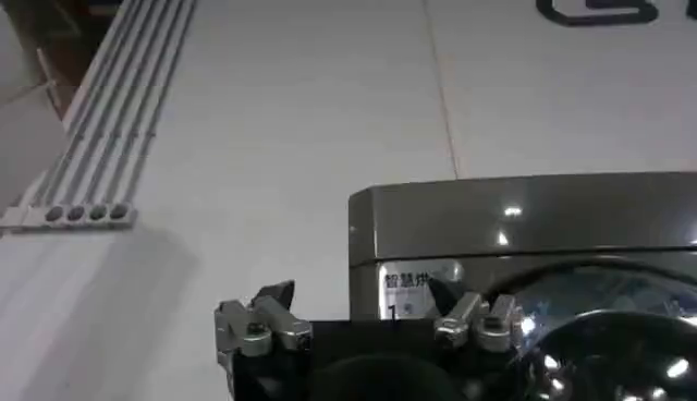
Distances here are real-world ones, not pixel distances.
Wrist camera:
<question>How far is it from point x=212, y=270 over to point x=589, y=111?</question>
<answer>around 1.87 m</answer>
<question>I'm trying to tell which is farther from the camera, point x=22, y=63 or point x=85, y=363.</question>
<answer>point x=85, y=363</answer>
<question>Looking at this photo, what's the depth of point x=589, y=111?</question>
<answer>around 1.72 m</answer>
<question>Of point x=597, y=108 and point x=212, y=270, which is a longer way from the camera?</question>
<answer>point x=597, y=108</answer>
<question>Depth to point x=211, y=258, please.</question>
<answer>around 1.48 m</answer>
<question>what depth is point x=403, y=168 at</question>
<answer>around 1.65 m</answer>
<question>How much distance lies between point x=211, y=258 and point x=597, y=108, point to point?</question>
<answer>around 1.91 m</answer>
